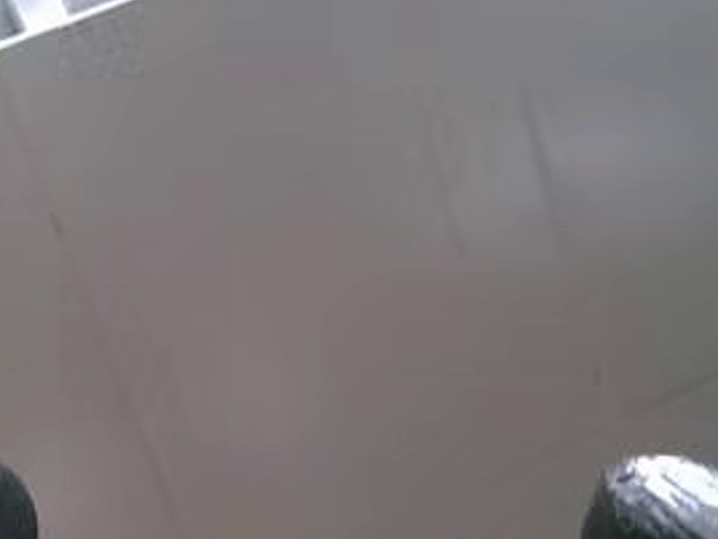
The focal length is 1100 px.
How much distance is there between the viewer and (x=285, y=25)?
0.405m

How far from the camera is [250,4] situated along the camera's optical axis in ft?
1.306

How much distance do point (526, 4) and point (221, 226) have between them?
14.8 cm

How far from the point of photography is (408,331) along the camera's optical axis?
17.53 inches

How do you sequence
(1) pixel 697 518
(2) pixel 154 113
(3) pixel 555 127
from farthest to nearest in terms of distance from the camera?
(3) pixel 555 127, (2) pixel 154 113, (1) pixel 697 518

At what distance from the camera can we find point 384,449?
1.475ft

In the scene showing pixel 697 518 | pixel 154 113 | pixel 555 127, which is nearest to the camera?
pixel 697 518

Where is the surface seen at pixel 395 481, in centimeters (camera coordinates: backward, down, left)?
(-45.4, 8.8, -1.4)

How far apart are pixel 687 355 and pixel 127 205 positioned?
0.265 metres

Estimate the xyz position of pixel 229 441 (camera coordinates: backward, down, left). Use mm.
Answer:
(-419, 66, 51)

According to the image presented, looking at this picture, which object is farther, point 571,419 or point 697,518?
point 571,419

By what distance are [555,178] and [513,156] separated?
2.2 centimetres

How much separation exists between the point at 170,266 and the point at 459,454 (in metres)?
0.151

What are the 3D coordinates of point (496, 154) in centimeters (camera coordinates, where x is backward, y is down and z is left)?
(-45.0, -4.5, -5.3)

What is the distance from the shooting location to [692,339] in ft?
1.670

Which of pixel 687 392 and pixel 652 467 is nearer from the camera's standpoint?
pixel 652 467

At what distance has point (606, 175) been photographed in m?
0.474

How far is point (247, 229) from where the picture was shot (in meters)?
0.409

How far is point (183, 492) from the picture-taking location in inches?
16.33

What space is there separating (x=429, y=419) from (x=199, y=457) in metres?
0.099

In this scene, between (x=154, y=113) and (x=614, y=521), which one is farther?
(x=154, y=113)

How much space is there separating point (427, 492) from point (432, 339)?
0.215 feet

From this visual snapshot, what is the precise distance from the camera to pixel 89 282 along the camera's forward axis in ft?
1.272
